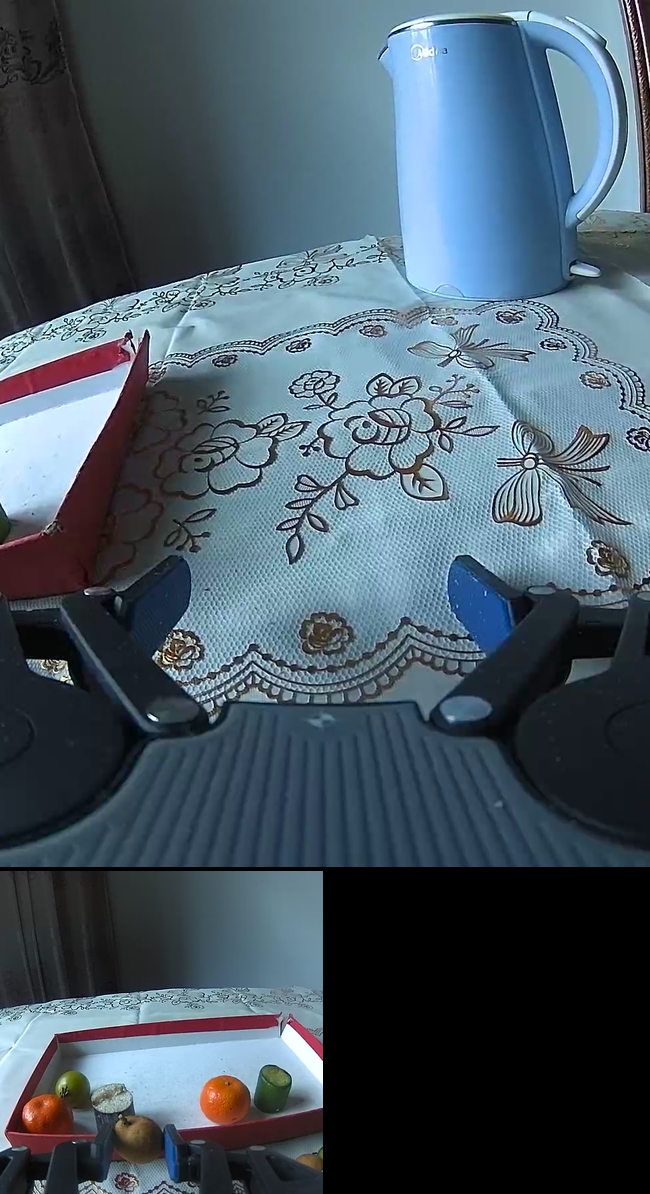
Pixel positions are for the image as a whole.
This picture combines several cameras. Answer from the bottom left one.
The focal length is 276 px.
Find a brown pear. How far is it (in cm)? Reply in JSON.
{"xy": [137, 1138], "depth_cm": 13.7}
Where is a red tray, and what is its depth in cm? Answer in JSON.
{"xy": [258, 1137], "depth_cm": 19.1}
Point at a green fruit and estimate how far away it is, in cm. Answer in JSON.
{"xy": [72, 1083], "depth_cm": 24.9}
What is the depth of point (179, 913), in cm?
102.5
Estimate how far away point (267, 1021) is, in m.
0.347
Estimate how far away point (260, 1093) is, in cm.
23.3
